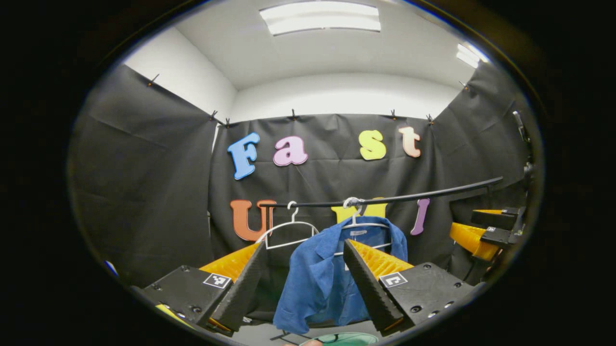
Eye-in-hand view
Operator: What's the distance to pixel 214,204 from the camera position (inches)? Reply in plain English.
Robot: It's roughly 34 inches from the lens.
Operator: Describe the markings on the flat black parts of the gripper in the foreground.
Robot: Each side has a square black-and-white tag marker on it.
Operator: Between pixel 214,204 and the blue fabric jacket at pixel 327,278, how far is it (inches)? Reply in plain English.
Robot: Roughly 35 inches in a straight line.
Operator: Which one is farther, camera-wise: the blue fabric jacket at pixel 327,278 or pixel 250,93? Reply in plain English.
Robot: Pixel 250,93, I'd say.
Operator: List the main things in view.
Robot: Colorful letters, black curtains, clips, a rod, white hangers, a blue garment, gripper jaws, ceiling lights
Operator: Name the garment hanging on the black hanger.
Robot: The hanger is white; it holds a blue jacket-like garment.
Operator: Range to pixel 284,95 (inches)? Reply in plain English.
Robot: 86 inches.
